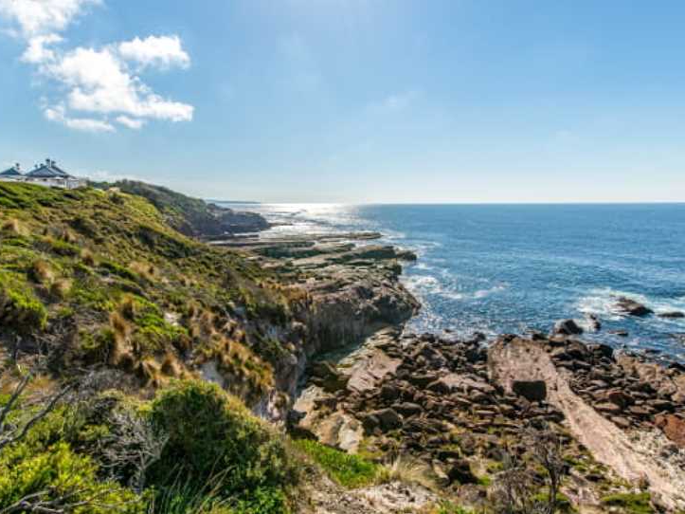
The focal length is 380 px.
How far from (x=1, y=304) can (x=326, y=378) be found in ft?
57.7

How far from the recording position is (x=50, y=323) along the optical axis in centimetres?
1082

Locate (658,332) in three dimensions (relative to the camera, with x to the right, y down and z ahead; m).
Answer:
(28.60, 6.84, 34.71)

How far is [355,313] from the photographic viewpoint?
34271 millimetres

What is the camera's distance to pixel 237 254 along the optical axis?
3969 cm

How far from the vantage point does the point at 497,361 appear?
28.1 m

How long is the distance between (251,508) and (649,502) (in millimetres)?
15185

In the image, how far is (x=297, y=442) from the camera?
12.4m

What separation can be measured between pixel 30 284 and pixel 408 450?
15.9 metres

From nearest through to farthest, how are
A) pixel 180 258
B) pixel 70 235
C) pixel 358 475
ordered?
pixel 358 475
pixel 70 235
pixel 180 258

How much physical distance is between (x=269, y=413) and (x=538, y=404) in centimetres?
1628

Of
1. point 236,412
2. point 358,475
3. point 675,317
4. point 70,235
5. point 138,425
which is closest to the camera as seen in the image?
point 138,425

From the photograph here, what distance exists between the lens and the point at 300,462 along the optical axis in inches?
330

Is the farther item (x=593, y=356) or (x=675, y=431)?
(x=593, y=356)

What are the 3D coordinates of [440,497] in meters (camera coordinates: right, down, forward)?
(2.35, 5.80, 9.16)

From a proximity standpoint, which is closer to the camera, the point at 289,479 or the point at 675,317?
the point at 289,479

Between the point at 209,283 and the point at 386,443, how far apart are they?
1343cm

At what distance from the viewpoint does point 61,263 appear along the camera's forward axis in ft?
48.9

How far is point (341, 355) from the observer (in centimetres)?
2981

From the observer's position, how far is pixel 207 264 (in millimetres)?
26900

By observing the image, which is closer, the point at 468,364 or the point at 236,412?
the point at 236,412

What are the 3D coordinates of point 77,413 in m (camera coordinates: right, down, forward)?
(-4.28, 2.51, 6.02)

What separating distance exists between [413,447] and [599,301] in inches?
1491
